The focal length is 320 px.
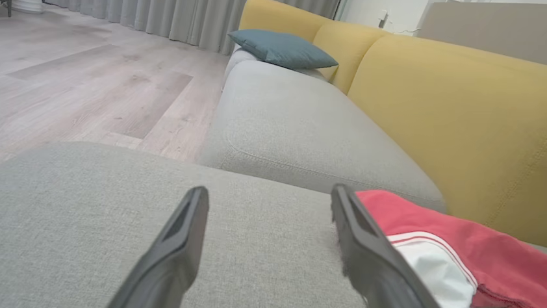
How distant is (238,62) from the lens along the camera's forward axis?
5.488 ft

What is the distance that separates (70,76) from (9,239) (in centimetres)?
168.4

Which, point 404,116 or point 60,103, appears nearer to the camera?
point 404,116

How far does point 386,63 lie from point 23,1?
9.668 feet

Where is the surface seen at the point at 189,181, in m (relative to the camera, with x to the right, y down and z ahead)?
(-0.108, 0.036, 0.407)

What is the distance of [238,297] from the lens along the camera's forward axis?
0.835 ft

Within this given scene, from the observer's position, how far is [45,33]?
2.214 meters

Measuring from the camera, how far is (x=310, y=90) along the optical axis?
1241 millimetres

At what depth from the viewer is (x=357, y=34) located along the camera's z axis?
178.0cm

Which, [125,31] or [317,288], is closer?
[317,288]

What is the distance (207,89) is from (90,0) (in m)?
2.211

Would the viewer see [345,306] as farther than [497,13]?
No

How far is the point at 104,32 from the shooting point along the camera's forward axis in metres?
2.788

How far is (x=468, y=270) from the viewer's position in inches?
11.85

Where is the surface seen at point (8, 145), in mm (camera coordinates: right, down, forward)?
(-828, -28, 956)

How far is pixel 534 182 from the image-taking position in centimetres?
63.4

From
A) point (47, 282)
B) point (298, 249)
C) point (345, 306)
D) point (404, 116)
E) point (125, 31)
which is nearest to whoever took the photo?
point (47, 282)

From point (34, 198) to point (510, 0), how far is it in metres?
1.996

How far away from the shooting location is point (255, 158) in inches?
24.88

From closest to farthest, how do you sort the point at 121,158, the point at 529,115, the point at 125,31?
the point at 121,158 → the point at 529,115 → the point at 125,31

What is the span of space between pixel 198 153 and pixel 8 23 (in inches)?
79.38

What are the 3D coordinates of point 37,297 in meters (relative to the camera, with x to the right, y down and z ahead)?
(-0.165, 0.101, 0.209)

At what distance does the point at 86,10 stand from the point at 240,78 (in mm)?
3083
